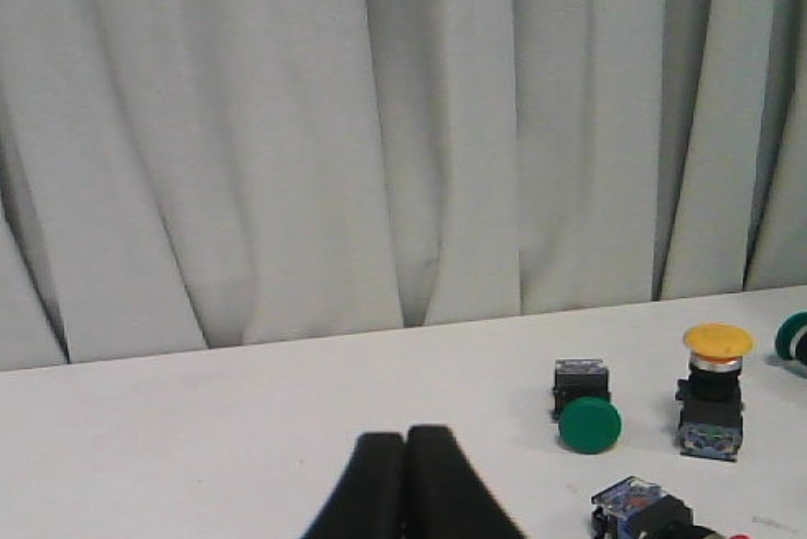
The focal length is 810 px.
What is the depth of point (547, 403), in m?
0.59
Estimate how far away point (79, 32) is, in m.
0.57
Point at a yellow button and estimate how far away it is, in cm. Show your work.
Pixel: (720, 342)
Endpoints: (685, 341), (753, 341)
Span in pixels = 753 - 685 = 68 px
Actual span ~ 3.9 cm
Depth = focal length * actual span / span in pixels = 810 * 3.9 / 68 = 46.5 cm
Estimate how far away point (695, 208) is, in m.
0.69
